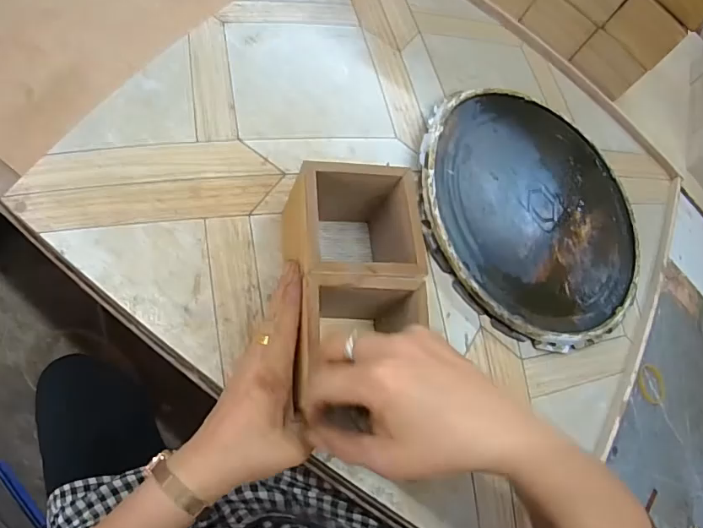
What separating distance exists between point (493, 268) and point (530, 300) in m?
0.051

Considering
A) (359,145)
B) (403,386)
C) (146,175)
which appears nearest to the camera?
(403,386)

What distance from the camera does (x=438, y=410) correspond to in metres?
0.240

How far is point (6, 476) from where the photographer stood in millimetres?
823

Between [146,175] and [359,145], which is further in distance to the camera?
[359,145]

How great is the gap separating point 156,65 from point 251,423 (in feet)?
1.202

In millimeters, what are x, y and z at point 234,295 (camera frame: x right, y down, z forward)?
(-96, 25, 416)

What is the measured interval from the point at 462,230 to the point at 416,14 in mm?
306

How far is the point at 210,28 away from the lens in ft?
1.657

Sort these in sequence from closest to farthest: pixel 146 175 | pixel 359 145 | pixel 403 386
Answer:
pixel 403 386 → pixel 146 175 → pixel 359 145

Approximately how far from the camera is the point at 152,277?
39.9cm

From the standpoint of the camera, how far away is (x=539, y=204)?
54.1 centimetres

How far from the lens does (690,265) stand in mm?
636

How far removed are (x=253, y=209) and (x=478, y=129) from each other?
0.862ft

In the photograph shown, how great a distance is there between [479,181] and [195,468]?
0.380 m

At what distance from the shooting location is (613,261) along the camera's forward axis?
1.799 feet

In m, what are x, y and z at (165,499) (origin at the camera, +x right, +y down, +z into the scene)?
(-0.117, 0.153, 0.296)

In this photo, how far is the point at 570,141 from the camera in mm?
593

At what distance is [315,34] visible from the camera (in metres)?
0.541

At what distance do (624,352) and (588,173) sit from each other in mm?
216

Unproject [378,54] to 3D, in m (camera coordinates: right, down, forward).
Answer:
(0.035, -0.238, 0.559)

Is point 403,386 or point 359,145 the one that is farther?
point 359,145
